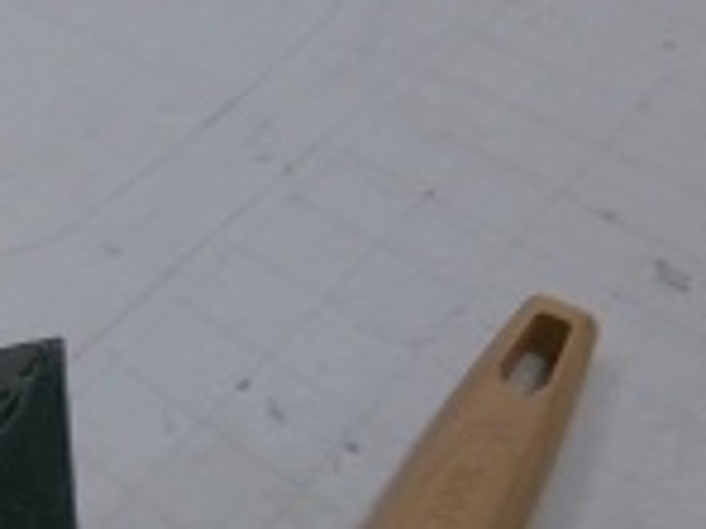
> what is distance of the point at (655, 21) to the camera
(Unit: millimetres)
about 302 mm
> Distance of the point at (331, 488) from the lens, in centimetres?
about 18.5 cm
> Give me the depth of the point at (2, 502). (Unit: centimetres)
about 8.1 cm
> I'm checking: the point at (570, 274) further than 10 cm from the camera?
yep
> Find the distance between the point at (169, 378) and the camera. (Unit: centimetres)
about 20.0 cm
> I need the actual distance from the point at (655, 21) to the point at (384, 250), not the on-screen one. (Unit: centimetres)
about 12.5 cm
